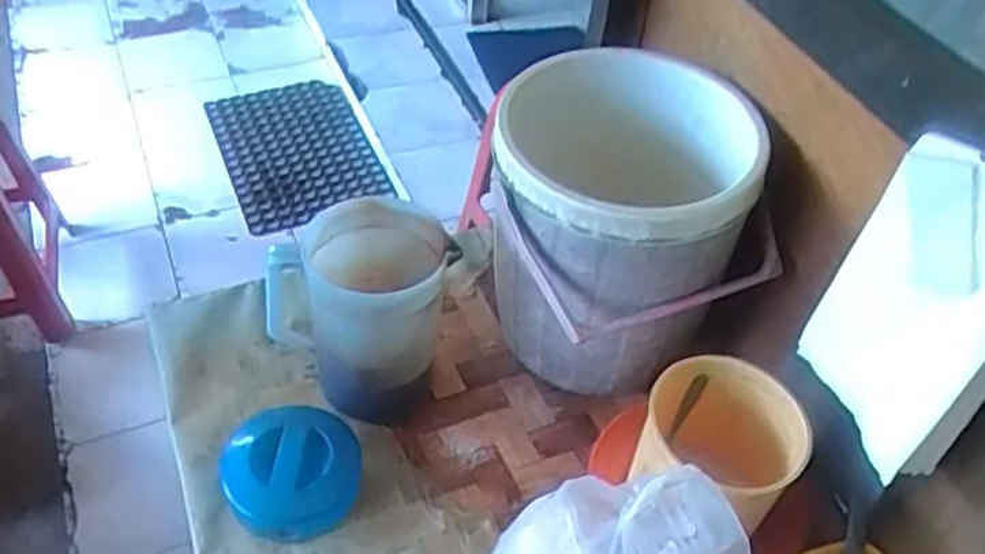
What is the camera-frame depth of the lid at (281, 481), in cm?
84.2
